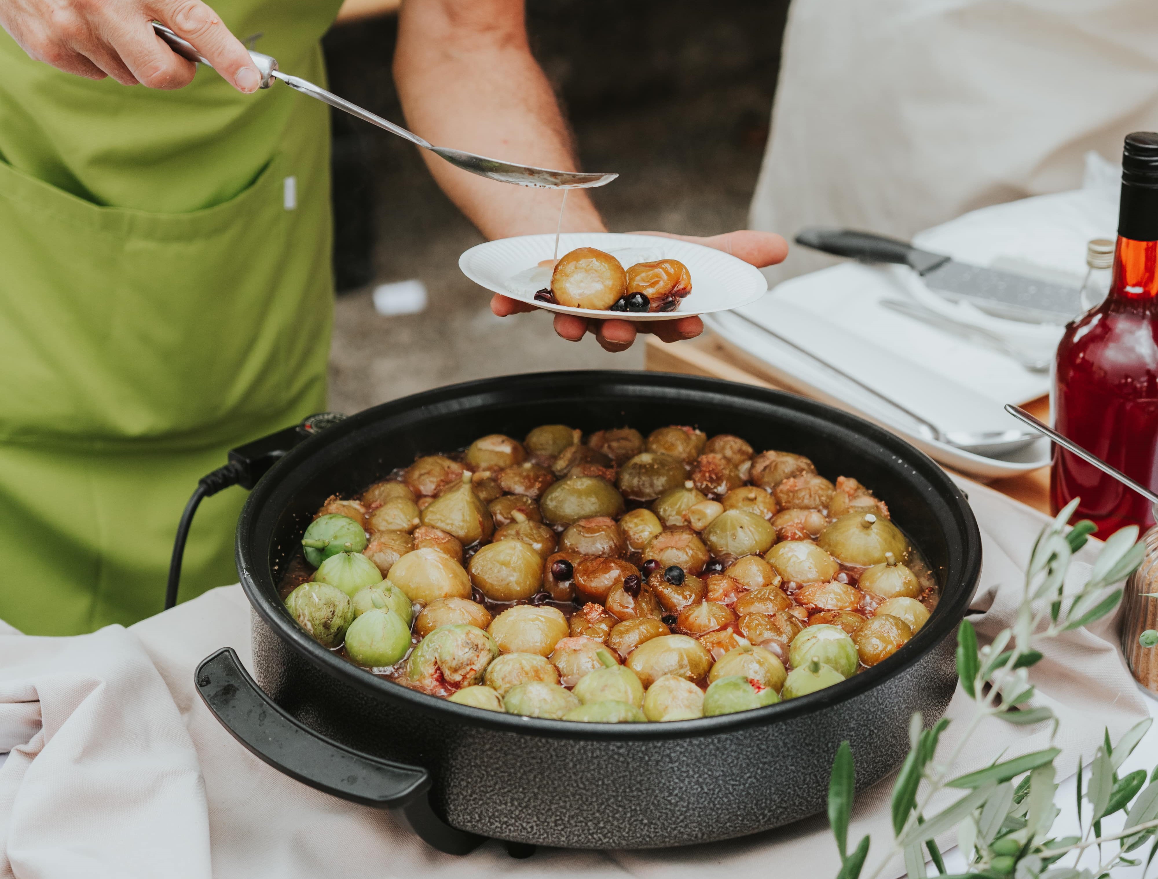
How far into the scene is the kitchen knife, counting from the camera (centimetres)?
Maybe 131.3 centimetres.

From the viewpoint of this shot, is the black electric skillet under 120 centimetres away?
yes

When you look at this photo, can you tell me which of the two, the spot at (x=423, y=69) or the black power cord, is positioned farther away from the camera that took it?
The spot at (x=423, y=69) sits farther back.

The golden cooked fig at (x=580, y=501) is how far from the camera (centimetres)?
Somewhere near 100.4 centimetres.

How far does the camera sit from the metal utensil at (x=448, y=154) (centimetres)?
The camera is 97.1 centimetres from the metal utensil at (x=448, y=154).

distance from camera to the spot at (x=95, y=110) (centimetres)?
The spot at (x=95, y=110) sits about 113.0 centimetres away.

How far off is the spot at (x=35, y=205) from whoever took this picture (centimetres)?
Looks like 112.9 centimetres.

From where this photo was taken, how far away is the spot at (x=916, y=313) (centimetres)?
Around 128.2 centimetres.

